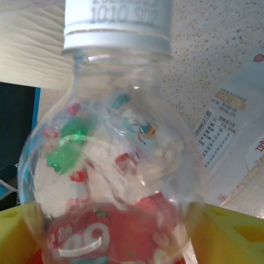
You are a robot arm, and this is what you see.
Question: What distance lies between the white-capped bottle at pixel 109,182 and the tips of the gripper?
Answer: 27 mm

